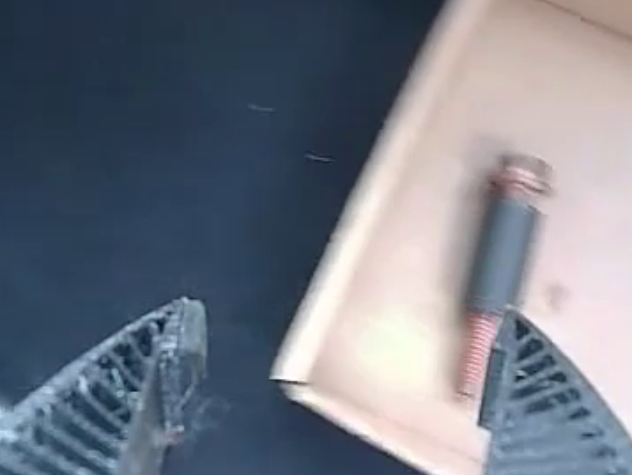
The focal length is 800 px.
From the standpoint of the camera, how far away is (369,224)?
0.742 ft

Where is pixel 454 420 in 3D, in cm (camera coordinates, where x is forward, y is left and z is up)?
(26.1, -4.3, -5.7)

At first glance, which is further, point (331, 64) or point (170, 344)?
point (331, 64)

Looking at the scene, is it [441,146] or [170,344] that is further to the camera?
[441,146]

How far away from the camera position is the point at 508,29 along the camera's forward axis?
279 mm

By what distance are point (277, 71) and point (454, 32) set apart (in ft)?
0.236

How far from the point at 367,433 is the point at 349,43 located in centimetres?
13.3

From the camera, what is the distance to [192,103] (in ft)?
0.920

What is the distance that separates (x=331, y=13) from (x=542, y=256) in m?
0.110

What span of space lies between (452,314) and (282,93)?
95 millimetres

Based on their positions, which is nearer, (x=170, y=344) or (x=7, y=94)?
(x=170, y=344)

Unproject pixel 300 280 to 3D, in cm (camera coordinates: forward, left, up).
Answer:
(27.1, 0.5, -1.5)

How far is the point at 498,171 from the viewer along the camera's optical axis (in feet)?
0.893

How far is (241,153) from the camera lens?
278 mm

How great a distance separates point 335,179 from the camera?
0.277 m

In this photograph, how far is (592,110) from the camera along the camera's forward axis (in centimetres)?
27.6

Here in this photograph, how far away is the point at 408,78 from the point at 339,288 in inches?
3.71

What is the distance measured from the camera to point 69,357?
0.874ft

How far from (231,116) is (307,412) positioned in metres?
0.104

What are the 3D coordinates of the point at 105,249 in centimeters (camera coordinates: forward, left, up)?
(27.2, 7.3, -0.4)

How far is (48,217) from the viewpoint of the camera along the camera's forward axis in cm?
27.4
